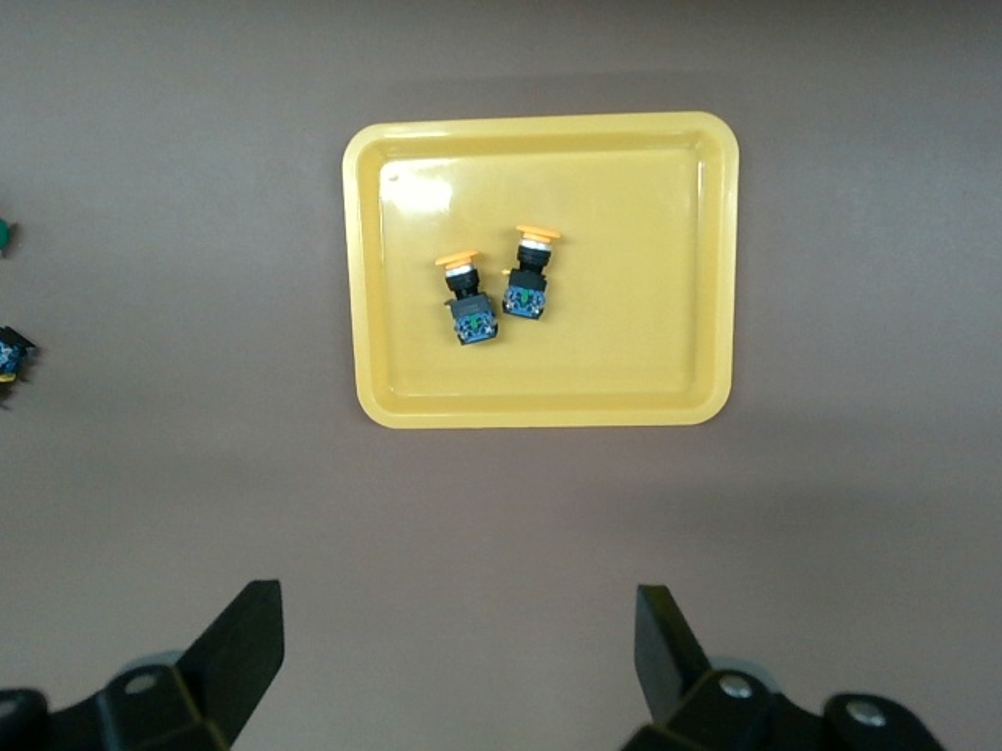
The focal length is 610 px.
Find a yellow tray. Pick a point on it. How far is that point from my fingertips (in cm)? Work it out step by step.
Where the fingertips would meet: pixel (465, 598), depth ≈ 16.4 cm
Yellow tray: pixel (539, 412), depth ≈ 55.2 cm
Ahead = object depth − fingertip depth = 55.2 − 16.4 = 38.8 cm
Right of the fingertips ≈ 4.2 cm
Down from the fingertips ≈ -2.9 cm
Total distance = √(ahead² + right² + down²) = √(38.8² + 4.2² + (-2.9)²) = 39.1 cm
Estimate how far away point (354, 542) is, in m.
0.605
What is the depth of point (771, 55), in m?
0.510
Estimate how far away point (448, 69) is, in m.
0.527
